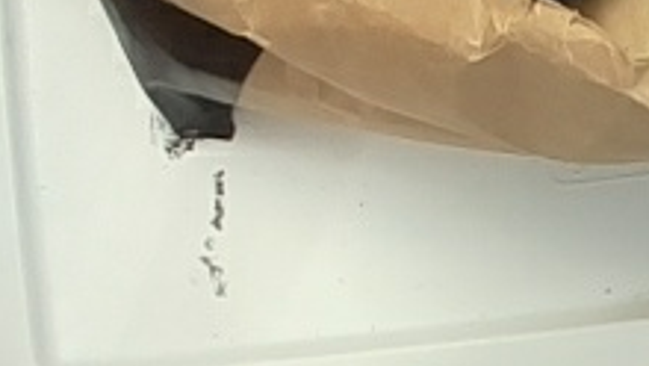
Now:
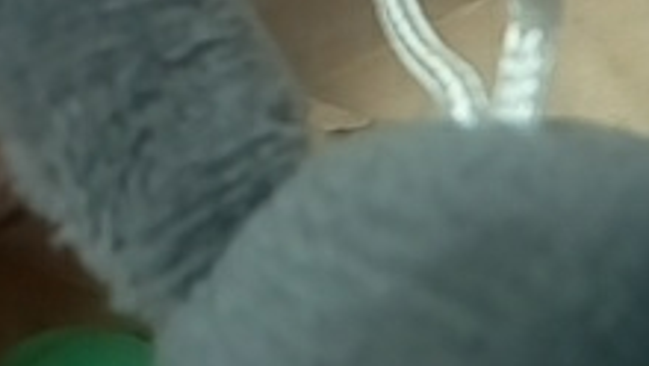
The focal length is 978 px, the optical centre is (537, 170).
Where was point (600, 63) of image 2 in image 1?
out of view
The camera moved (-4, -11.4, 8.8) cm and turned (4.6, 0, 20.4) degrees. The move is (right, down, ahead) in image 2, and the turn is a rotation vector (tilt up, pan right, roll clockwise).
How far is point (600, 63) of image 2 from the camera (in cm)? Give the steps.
In image 1: out of view, so can't triangulate
Depth by eye ≈ 20.9 cm
